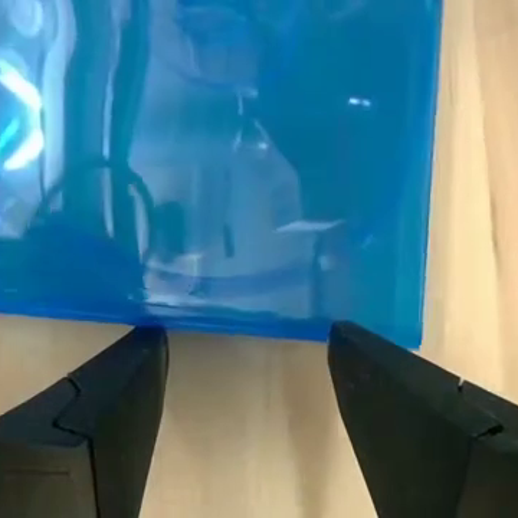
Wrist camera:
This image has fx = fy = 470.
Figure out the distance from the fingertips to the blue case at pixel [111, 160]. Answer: 5.3 centimetres.
